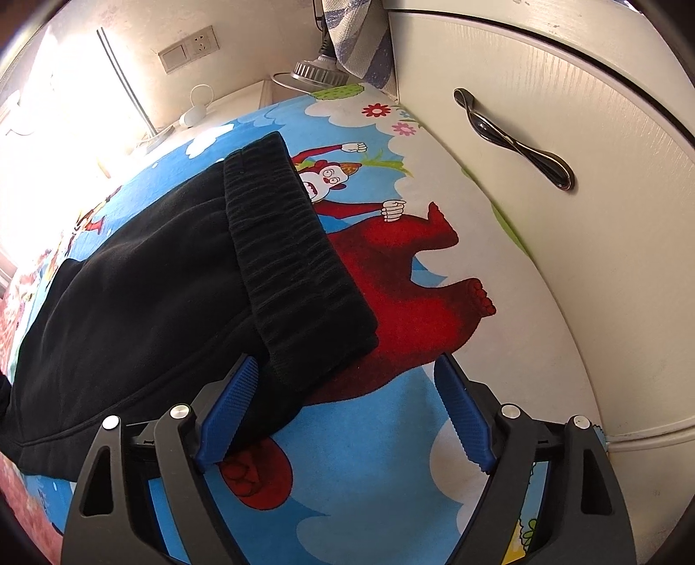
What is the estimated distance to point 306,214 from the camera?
153mm

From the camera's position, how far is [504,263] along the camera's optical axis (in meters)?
0.152

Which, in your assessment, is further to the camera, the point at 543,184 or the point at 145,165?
the point at 145,165

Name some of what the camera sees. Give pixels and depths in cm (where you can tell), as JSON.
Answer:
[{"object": "small fan", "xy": [316, 72], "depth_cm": 37.0}, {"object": "wall socket", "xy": [187, 47]}, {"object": "dark handle", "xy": [516, 139]}, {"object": "cartoon-print sheet", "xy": [382, 460], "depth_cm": 11.3}]

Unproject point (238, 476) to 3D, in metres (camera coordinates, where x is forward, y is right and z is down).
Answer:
(0.114, -0.063, 0.105)

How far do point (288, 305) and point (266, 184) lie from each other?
9.3cm

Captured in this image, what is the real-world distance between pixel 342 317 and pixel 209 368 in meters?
0.076

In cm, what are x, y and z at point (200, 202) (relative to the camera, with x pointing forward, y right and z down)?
(17.9, -11.7, -6.8)

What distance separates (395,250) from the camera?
16.8cm

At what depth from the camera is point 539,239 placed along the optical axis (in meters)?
0.141

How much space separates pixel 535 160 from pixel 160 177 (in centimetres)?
43.7

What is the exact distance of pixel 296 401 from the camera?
0.127 m

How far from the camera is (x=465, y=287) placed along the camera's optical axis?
0.149m

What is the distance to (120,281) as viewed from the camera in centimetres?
14.5

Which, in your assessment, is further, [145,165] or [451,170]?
[145,165]

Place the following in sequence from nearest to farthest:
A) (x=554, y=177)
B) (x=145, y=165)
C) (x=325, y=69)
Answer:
(x=554, y=177) → (x=325, y=69) → (x=145, y=165)

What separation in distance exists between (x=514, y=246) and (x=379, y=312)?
0.105 meters

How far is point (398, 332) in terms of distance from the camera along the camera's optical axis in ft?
0.468
